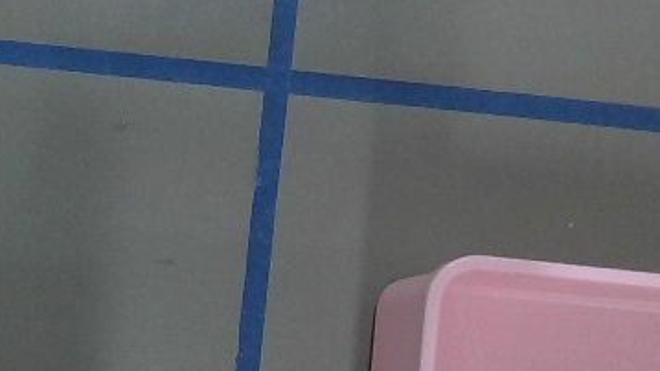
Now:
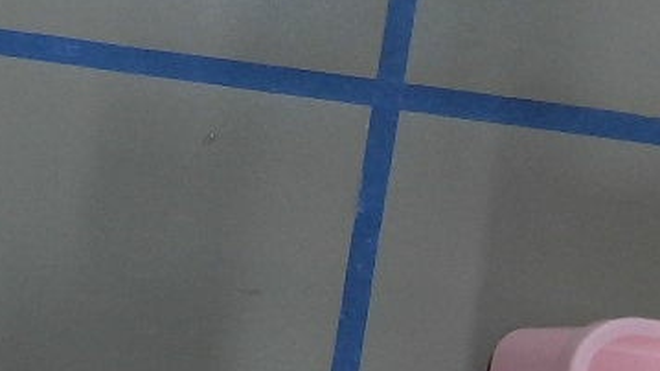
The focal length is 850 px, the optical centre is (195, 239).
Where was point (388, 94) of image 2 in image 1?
[277, 80]
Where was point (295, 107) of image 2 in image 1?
[196, 95]
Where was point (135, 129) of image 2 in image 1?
[52, 120]
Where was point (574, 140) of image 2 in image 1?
[438, 115]
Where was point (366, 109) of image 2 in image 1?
[259, 94]
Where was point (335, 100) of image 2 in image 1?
[231, 87]
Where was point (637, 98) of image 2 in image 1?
[489, 76]
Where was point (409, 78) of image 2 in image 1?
[294, 65]
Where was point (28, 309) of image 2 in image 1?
out of view
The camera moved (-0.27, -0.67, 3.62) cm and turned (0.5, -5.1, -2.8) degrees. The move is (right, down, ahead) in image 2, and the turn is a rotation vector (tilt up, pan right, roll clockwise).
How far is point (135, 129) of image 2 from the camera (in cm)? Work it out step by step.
Same point in image 1: (52, 120)
Lens distortion: small
With the camera's turn undone = (52, 120) rotated by (-0.5, 5.1, 2.8) degrees = (135, 124)
Shift in y = 124 - 129 = -5 px, too small to triangulate
Depth by eye ~ 31.8 cm
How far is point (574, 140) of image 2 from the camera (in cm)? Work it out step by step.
Same point in image 1: (438, 115)
Lens distortion: small
With the camera's turn undone = (438, 115) rotated by (-0.5, 5.1, 2.8) degrees = (528, 133)
Shift in x = 528 - 574 = -46 px
Pixels from centre = 528 - 195 = 333 px
Depth = (focal length * move right - pixels from centre * move ahead) / shift = (850 * (-0.27) - 333 * 3.62) / (-46) = (-229.5 - 1205.46) / (-46) = -1434.96 / (-46) = 31.2 cm
